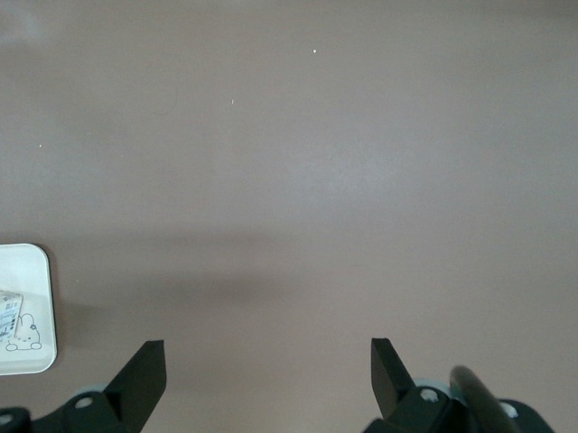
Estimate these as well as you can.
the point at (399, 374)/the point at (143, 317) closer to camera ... point at (399, 374)
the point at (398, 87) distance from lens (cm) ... 57
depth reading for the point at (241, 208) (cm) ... 58
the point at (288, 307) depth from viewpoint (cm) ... 59
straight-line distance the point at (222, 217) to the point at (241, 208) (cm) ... 4
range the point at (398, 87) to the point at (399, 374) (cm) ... 54
